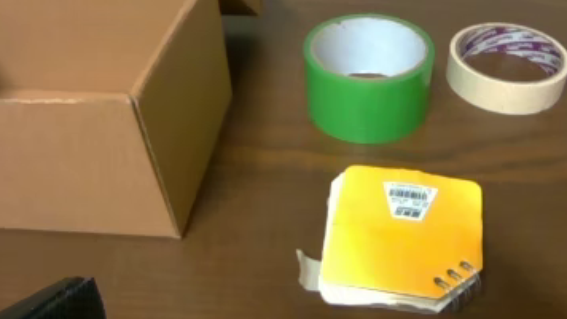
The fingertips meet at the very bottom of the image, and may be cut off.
jaw tips to the notepad seen at (x=400, y=236) forward along the gripper's axis: 15.1 centimetres
the notepad seen at (x=400, y=236) offset left or right of the fingertips: Right: 2.9 centimetres
